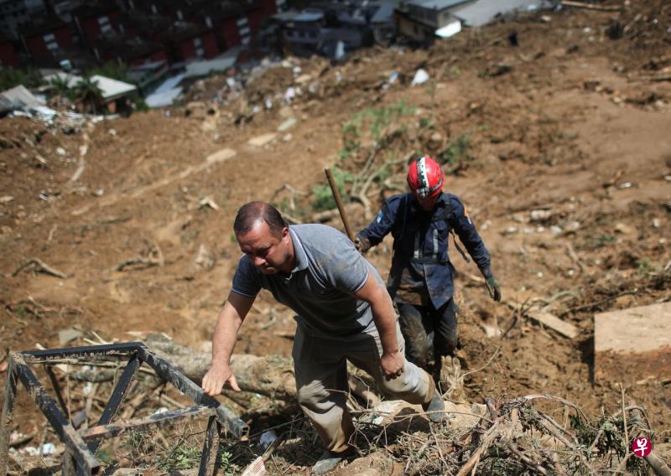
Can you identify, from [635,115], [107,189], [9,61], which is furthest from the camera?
[9,61]

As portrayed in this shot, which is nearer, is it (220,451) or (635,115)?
(220,451)

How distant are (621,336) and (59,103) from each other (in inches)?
587

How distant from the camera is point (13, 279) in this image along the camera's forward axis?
23.7 feet

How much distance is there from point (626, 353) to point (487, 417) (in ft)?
6.55

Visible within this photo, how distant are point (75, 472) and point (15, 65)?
24929mm

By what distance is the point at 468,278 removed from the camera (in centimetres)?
576

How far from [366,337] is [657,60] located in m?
10.0

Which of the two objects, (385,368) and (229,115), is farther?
(229,115)

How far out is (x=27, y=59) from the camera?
2188cm

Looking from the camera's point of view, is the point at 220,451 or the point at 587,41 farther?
the point at 587,41

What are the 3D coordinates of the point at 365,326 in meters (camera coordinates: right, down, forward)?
(0.16, 0.49, 2.71)

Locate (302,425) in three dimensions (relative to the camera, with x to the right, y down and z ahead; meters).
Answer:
(-0.24, 1.36, 3.55)

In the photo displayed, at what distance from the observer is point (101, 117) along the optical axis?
13.9m

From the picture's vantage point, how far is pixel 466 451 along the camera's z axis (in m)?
2.42

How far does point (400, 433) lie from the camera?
3.07m

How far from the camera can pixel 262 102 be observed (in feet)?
45.6

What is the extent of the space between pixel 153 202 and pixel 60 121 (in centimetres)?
554

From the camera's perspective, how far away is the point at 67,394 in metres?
4.73

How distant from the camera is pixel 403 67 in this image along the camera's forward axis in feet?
43.4

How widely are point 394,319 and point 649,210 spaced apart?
15.9 ft

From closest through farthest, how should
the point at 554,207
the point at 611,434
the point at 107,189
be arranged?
1. the point at 611,434
2. the point at 554,207
3. the point at 107,189

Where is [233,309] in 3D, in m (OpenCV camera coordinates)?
(-0.55, 0.38, 2.62)
